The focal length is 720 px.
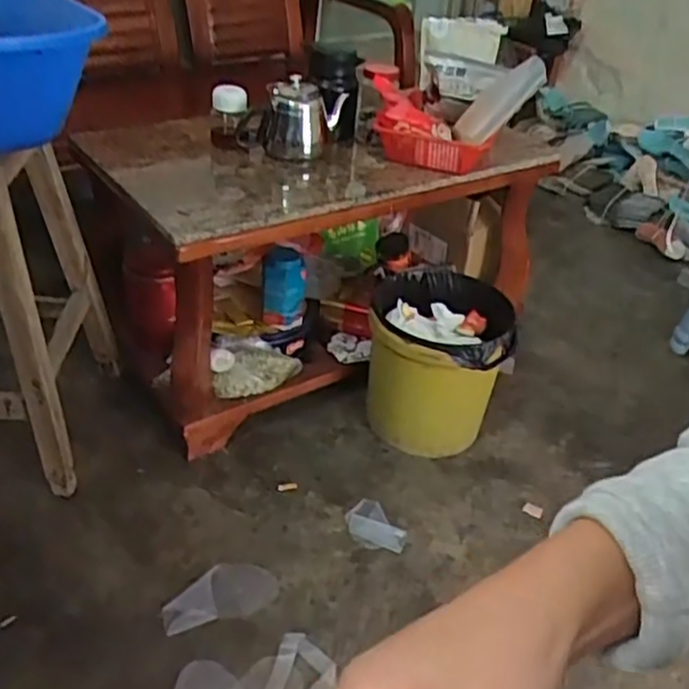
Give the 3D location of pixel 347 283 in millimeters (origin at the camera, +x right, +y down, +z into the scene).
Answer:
(8, -134, 1575)

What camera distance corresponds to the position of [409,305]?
4.596 ft

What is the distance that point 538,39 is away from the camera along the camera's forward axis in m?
2.626

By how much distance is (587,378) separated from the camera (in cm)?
163.2

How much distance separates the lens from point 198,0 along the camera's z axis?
2334 mm

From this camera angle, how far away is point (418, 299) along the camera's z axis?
1402 mm

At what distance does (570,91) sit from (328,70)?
4.419ft

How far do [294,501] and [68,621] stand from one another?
1.351 ft

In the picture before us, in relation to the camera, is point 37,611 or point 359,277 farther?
point 359,277

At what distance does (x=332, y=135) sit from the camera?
1395mm

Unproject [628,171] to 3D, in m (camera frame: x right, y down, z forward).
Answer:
(0.885, -0.540, 2.244)

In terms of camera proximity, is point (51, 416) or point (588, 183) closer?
point (51, 416)

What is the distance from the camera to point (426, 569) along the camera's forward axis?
1.173 m

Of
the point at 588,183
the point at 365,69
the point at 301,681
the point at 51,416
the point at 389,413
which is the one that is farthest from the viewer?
the point at 588,183

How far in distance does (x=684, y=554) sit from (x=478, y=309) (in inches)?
44.72

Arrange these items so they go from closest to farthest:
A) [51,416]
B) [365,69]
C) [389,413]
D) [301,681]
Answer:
[301,681] < [51,416] < [389,413] < [365,69]

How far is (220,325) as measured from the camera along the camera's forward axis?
4.584 ft

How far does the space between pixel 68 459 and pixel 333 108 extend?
808 millimetres

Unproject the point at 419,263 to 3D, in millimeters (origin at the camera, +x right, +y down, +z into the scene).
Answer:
(181, -196, 1732)

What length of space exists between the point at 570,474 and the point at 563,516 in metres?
1.119

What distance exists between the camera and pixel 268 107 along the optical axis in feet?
4.506

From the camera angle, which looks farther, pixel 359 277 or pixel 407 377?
pixel 359 277

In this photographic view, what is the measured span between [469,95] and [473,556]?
2.825 feet
